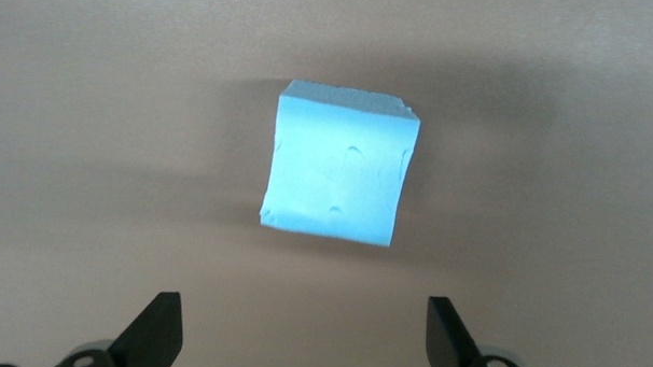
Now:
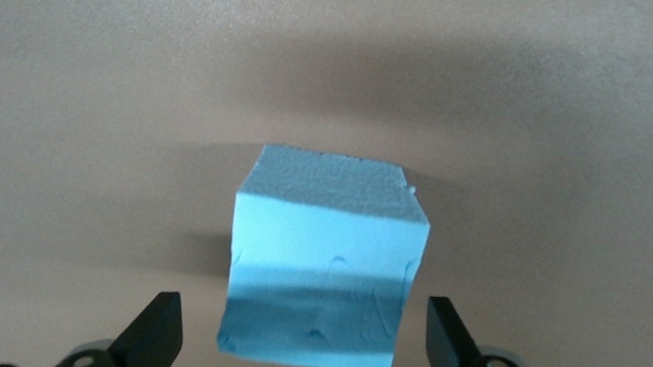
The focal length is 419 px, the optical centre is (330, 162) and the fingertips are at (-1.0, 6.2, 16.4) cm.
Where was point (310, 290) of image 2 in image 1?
[331, 172]
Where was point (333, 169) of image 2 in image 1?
[348, 93]
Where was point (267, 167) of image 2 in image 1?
[298, 88]
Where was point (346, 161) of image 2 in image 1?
[357, 92]
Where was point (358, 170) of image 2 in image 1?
[367, 96]
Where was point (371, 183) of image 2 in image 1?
[377, 101]
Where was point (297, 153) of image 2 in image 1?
[319, 85]
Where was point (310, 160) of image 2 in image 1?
[330, 89]
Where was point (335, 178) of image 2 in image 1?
[350, 97]
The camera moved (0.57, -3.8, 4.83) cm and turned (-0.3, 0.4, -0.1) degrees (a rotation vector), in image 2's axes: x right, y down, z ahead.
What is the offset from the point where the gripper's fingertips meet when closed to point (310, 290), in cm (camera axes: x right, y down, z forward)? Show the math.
Match in image 1: (331, 172)
Lens distortion: small
With the camera's turn undone = (331, 172) rotated by (0.3, -0.4, 0.1) degrees = (328, 170)
Shift in y = 170 - 290 = -120 px
Pixels from centre = 170 - 162 = 8 px
Depth = (focal length * move down - pixels from centre * move ahead) / shift = (419 * (-3.8) - 8 * 4.83) / (-120) = (-1592.2 - 38.64) / (-120) = -1630.84 / (-120) = 13.6 cm
Right of the camera = (x - centre x) * depth / focal length = (310 - 330) * 13.6 / 419 = -0.6 cm
Down from the camera = (y - centre y) * depth / focal length = (290 - 162) * 13.6 / 419 = 4.2 cm
From the fingertips = (right, down, depth) - fingertips = (-0.6, 4.2, 13.6) - (-1.0, 6.2, 16.4) = (0.4, -2.0, -2.8) cm
Between the fingers? no
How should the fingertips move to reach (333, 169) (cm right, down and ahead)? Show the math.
Match in image 1: (348, 93)
Lens distortion: small
With the camera's turn undone = (348, 93) rotated by (0.3, -0.4, 0.1) degrees = (345, 91)
Shift in y = 91 - 169 = -78 px
Pixels from centre = 91 - 162 = -71 px
Depth = (focal length * move down - pixels from centre * move ahead) / shift = (419 * (-3.8) - (-71) * 4.83) / (-78) = (-1592.2 - (-342.93)) / (-78) = -1249.27 / (-78) = 16.0 cm
Right of the camera = (x - centre x) * depth / focal length = (333 - 330) * 16.0 / 419 = 0.1 cm
Down from the camera = (y - centre y) * depth / focal length = (169 - 162) * 16.0 / 419 = 0.3 cm
From the fingertips = (right, down, depth) - fingertips = (0.1, 0.3, 16.0) - (-1.0, 6.2, 16.4) = (1.1, -5.9, -0.4) cm
Between the fingers? no
